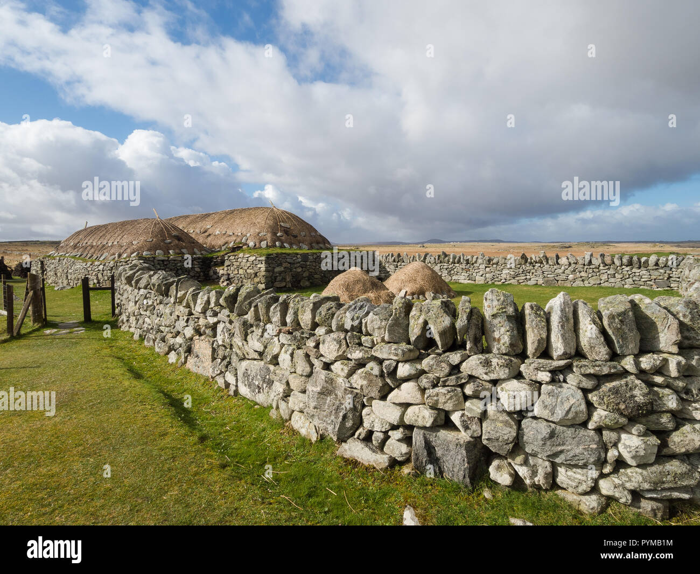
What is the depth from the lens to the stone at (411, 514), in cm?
388.9
